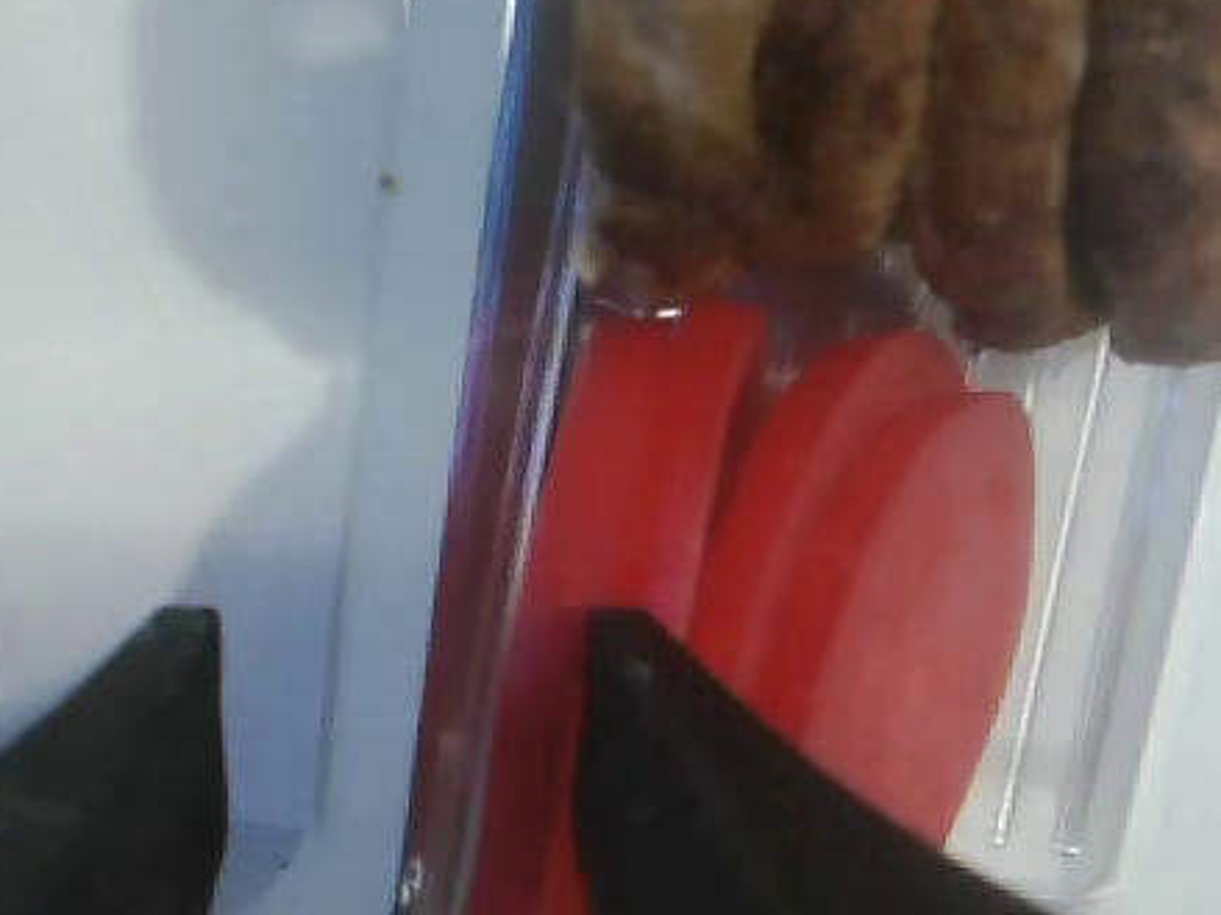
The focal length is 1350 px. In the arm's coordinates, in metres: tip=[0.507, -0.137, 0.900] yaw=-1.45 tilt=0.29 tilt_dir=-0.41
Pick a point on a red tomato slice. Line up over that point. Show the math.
Red tomato slice: at (660, 387)
Spot straight below the gripper: (331, 548)
Error right in the image ~ 0.029 m
Error up in the image ~ 0.028 m
Image right, in the arm's axes = (cos(yaw), sin(yaw)) = (cos(-1.45), sin(-1.45)) = (0.121, -0.993)
Image up, in the arm's axes = (-sin(yaw), cos(yaw)) = (0.993, 0.121)
Move = error right * image right + error up * image up = 0.029 * (0.121, -0.993) + 0.028 * (0.993, 0.121) = (0.031, -0.025) m
New position = tip + move = (0.507, -0.137) + (0.031, -0.025) = (0.538, -0.162) m
Distance to move = sqrt(0.031**2 + (-0.025)**2) = 0.040 m
Lined up to begin with (within 0.02 m)? 0.040 >= 0.02, so no
